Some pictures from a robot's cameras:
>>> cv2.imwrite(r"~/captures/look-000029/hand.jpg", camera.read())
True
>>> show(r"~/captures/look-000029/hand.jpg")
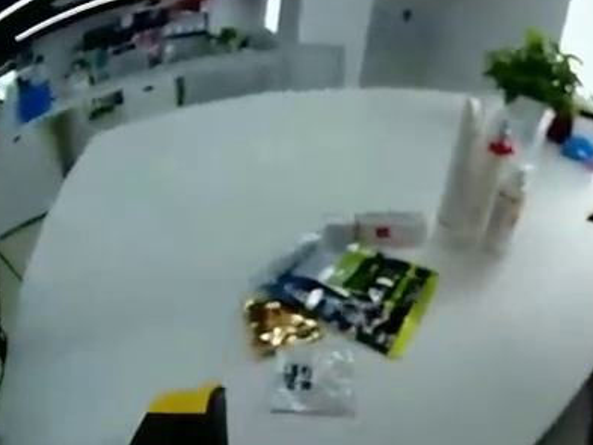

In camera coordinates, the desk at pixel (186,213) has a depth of forty-four centimetres.
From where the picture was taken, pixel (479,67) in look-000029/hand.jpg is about two hundred nineteen centimetres away.
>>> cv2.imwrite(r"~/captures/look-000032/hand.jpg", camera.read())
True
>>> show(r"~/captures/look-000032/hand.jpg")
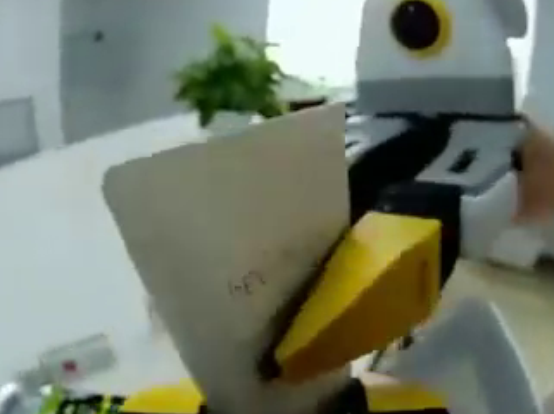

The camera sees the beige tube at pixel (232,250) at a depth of seven centimetres.
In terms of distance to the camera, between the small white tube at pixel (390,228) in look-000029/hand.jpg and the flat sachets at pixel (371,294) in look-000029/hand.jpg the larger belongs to the small white tube.
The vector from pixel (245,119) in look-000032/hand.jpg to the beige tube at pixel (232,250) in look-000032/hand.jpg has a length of one hundred one centimetres.
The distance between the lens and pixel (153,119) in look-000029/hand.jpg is ninety-one centimetres.
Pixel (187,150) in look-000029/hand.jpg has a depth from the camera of sixty-five centimetres.
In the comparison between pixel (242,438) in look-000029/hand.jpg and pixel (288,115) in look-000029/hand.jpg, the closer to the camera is pixel (242,438) in look-000029/hand.jpg.
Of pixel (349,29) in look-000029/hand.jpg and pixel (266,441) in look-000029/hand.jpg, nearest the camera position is pixel (266,441) in look-000029/hand.jpg.
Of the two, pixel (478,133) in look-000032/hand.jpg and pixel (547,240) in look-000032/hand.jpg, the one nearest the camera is pixel (478,133) in look-000032/hand.jpg.
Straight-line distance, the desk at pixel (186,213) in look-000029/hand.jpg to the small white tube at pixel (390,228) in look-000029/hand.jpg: twenty-eight centimetres.
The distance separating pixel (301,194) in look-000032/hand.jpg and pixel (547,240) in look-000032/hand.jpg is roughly two hundred forty-two centimetres.
